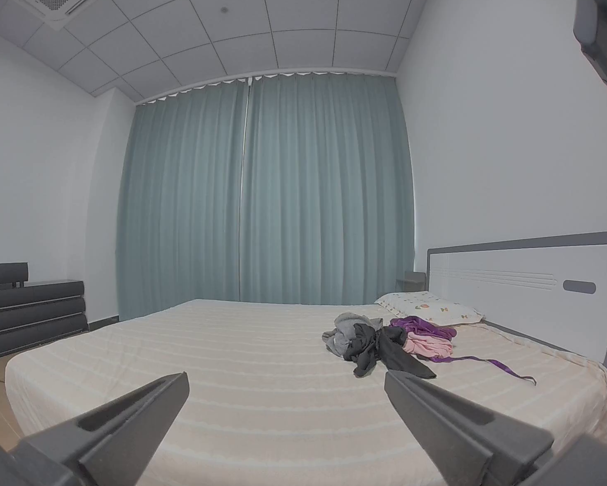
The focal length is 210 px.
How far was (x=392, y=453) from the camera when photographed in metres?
0.251

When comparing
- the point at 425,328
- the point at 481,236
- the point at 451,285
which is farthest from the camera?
the point at 451,285

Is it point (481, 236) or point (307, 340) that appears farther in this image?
point (481, 236)

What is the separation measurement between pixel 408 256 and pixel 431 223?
423mm

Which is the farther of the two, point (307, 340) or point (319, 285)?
point (319, 285)

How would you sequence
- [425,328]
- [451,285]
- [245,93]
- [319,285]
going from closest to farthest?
1. [425,328]
2. [451,285]
3. [319,285]
4. [245,93]

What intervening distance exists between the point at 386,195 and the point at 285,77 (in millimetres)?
1759

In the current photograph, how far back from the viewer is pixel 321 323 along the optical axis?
1.094 meters

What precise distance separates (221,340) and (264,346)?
185 mm

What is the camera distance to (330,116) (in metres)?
2.119

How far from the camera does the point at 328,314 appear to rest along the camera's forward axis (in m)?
1.329

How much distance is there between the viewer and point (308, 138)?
2100 mm

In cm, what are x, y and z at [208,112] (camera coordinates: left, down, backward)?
(105.4, -152.9, -216.3)

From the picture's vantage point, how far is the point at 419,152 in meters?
1.839

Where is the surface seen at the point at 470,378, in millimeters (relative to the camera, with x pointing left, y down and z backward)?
(-509, 379, -467)

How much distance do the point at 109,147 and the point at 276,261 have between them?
96.37 inches

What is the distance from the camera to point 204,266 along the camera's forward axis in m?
2.008

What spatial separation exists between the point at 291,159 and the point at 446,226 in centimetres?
150.3

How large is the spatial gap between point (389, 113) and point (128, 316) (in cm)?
377.1

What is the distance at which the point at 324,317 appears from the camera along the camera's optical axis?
4.118ft

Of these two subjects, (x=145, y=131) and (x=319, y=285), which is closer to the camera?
(x=319, y=285)

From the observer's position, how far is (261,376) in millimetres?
524

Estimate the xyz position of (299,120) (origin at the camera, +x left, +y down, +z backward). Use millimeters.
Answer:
(24, -1288, -2122)
